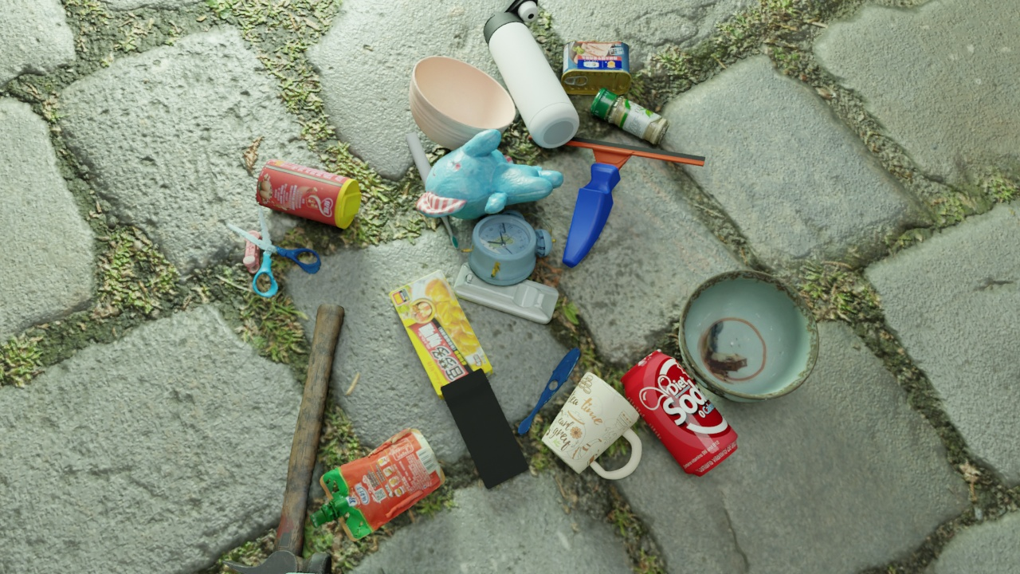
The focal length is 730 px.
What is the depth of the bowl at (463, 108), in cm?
99.9
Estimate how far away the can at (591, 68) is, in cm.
105.2
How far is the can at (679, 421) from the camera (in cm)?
86.3
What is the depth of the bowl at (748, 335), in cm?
88.2
